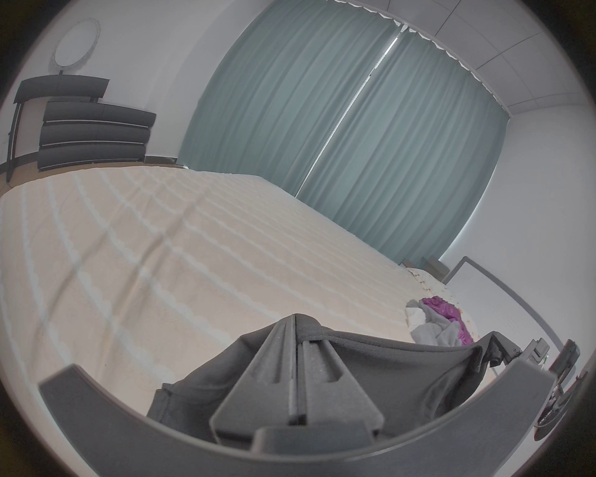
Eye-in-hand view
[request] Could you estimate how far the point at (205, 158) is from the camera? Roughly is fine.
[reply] 1.57 m.
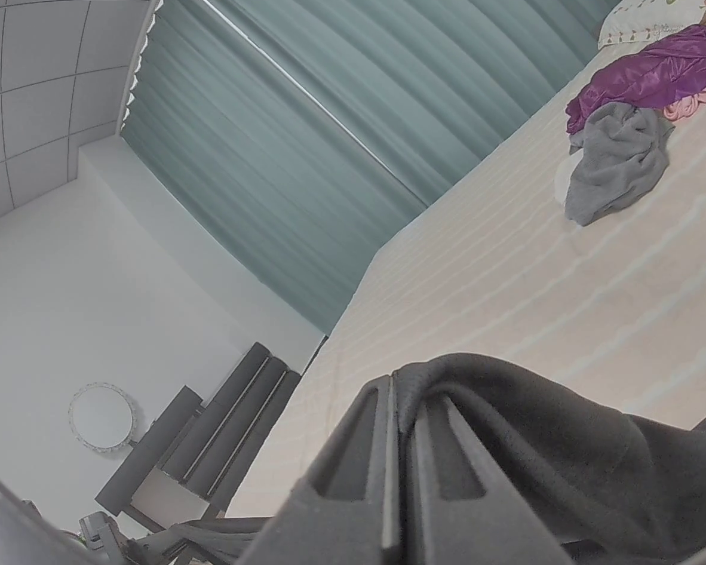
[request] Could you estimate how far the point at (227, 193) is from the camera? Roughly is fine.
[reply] 2.33 m.
